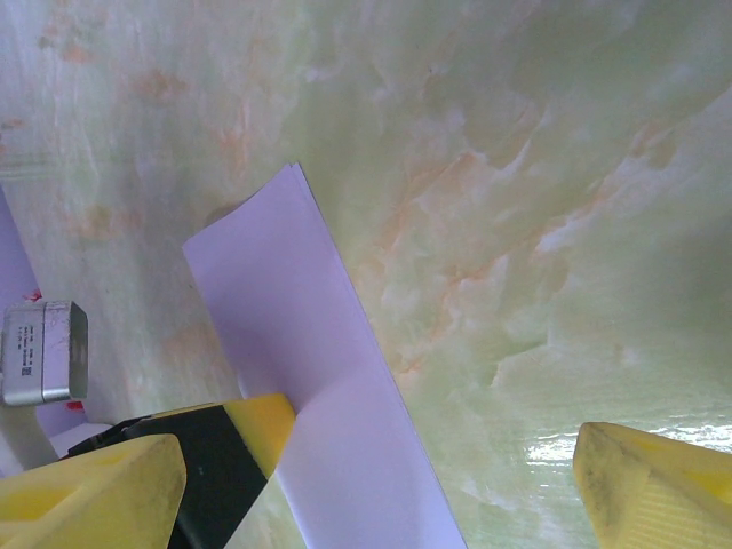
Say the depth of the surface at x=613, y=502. 8.0 centimeters
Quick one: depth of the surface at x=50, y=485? 7.2 centimeters
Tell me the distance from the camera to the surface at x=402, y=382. 17.8 centimeters
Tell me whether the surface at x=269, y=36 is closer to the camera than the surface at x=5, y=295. yes
